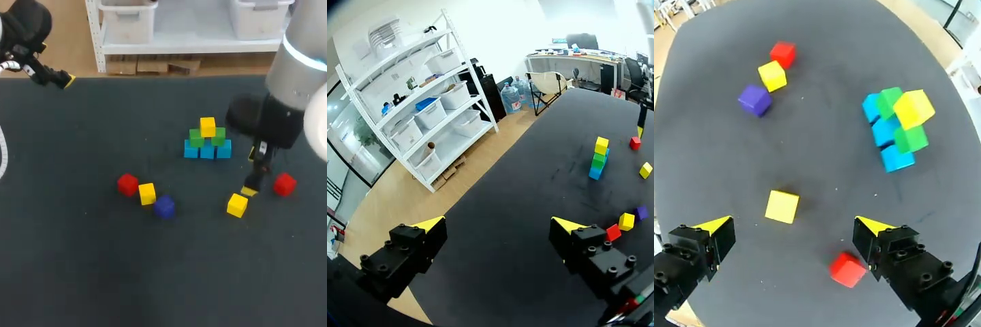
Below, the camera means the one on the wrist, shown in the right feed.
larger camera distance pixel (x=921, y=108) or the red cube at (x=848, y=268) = The red cube at (x=848, y=268)
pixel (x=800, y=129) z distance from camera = 21 centimeters
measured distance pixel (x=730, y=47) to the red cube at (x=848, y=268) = 42 centimeters
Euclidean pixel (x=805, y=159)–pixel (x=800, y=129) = 4 centimeters
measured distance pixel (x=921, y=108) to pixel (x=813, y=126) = 14 centimeters
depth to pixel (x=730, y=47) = 24 centimeters
